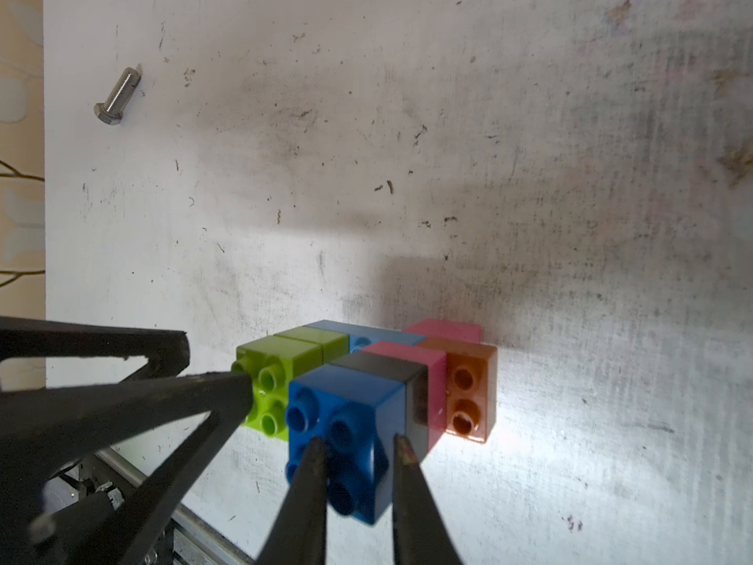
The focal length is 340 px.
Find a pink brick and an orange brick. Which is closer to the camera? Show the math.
Pink brick: pixel (463, 328), depth ≈ 18.4 cm
Orange brick: pixel (473, 359), depth ≈ 13.7 cm
Compare the depths: 13.7 < 18.4
Closer to the camera: orange brick
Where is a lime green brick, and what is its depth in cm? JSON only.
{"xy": [334, 341], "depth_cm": 16.9}
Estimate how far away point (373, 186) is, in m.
0.221
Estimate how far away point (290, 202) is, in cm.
25.7
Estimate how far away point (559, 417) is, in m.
0.169
